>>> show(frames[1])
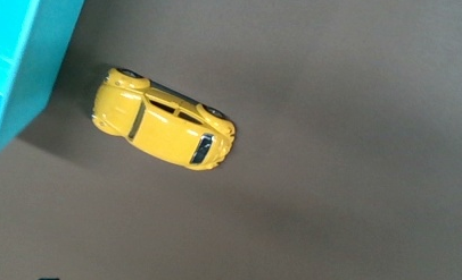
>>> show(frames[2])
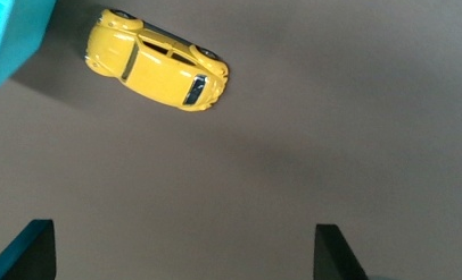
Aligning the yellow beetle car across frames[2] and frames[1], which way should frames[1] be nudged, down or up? up
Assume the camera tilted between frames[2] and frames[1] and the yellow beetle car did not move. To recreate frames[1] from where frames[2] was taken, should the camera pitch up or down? up
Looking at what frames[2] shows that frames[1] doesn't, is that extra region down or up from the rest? down
